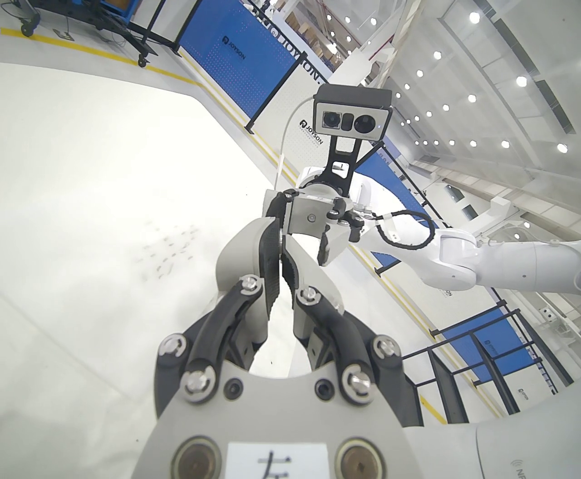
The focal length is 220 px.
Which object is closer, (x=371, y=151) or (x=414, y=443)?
(x=414, y=443)

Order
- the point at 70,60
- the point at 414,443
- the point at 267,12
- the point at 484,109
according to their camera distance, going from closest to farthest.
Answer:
the point at 414,443 → the point at 70,60 → the point at 267,12 → the point at 484,109

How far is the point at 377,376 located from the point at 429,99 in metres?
6.96

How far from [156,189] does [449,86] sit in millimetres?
6204

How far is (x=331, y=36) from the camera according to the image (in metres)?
4.83

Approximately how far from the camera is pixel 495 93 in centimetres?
346.0

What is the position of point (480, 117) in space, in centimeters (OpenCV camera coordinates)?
(409.8, -254.0, 415.6)

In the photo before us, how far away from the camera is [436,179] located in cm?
559.6

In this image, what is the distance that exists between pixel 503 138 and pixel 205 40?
223.28 inches

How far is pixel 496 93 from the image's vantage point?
3.44 metres

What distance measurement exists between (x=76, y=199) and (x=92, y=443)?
233 mm

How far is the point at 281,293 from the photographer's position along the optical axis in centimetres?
40.9

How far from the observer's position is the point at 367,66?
402.9cm

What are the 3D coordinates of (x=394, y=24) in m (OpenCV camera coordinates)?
(2.076, -3.963, 3.659)

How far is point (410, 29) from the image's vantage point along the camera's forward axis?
3746 millimetres

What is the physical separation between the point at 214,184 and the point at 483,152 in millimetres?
6881

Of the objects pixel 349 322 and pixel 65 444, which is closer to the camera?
pixel 349 322

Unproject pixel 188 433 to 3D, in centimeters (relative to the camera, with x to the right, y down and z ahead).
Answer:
(-2.3, 4.8, 5.1)

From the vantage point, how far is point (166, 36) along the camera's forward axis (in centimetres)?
260.2

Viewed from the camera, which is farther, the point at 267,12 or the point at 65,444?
the point at 267,12

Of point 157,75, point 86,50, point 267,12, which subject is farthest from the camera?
point 267,12

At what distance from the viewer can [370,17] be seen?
417.1 cm

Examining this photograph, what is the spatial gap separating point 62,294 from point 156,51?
3395 mm
